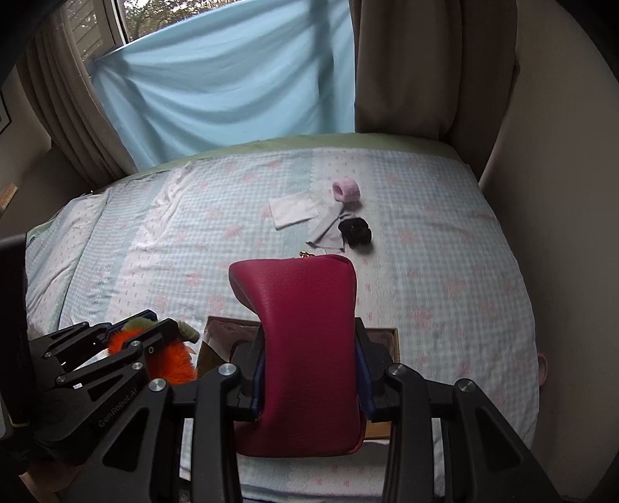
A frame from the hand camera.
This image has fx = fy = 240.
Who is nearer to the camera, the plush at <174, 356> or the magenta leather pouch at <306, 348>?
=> The magenta leather pouch
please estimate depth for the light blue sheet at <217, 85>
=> 0.750m
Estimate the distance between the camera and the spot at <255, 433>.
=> 0.080m
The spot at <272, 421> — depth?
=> 0.082m
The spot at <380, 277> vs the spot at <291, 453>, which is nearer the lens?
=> The spot at <291, 453>
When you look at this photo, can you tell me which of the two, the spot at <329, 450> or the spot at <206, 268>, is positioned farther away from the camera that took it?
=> The spot at <206, 268>
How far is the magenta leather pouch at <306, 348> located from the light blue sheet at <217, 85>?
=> 1.114m
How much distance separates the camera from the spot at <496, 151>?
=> 0.614m
